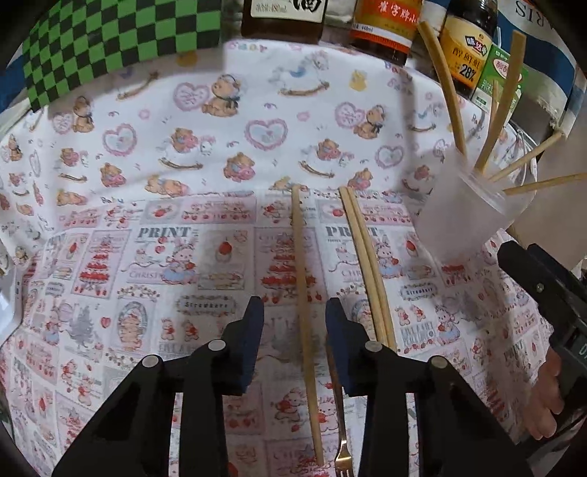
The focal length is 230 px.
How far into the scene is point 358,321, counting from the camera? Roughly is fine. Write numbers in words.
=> Fifteen centimetres.
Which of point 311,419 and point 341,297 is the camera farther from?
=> Point 341,297.
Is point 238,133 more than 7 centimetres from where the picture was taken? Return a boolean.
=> True
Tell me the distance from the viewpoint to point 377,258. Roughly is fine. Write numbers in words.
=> Nineteen centimetres.
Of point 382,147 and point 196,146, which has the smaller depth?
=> Point 196,146.
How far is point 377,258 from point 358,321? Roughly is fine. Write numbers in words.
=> Six centimetres.
